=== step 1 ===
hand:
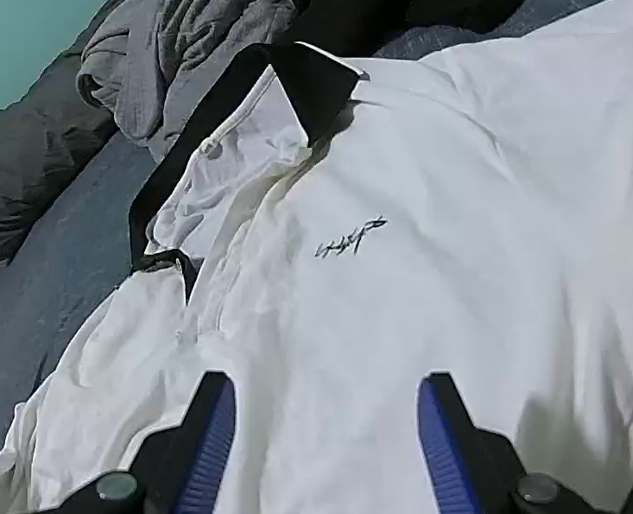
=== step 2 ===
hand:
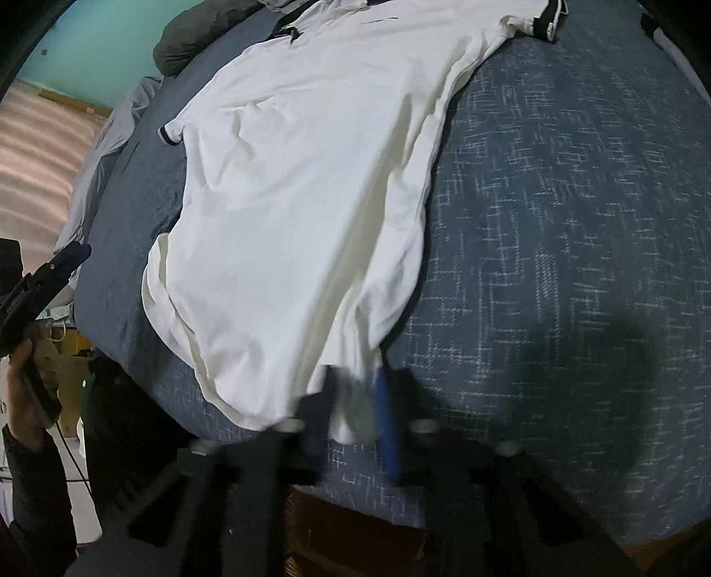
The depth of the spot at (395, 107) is 16.9 cm.
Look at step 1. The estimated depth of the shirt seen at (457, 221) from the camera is 20.4 cm.
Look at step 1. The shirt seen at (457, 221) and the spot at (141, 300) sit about 25.9 cm from each other.
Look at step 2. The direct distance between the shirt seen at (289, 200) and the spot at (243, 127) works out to 17.8 cm.
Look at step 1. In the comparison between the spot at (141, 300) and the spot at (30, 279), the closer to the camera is the spot at (141, 300).
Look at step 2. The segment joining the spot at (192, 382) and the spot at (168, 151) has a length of 47.4 cm.
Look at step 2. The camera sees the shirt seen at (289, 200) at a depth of 19.2 cm.
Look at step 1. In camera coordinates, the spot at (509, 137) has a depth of 20.4 cm.
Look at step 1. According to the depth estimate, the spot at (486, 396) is 15.2 cm from the camera.
